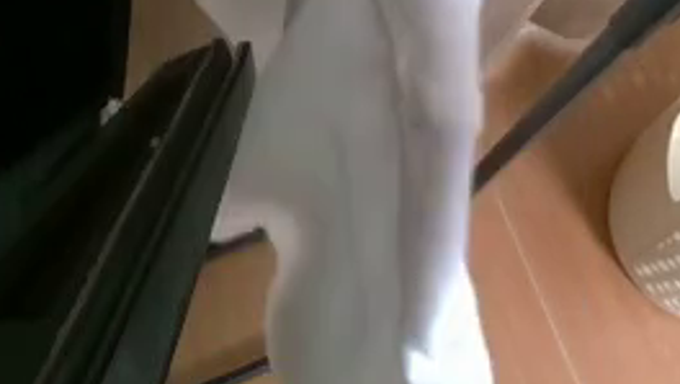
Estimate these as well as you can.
Looking through the camera, point (x=549, y=207) is about four feet away.
Point (x=516, y=289) lies at roughly four feet from the camera.
Relative to the camera, point (x=606, y=199) sits at a depth of four feet.
The range from the camera to point (x=555, y=212) is four feet.
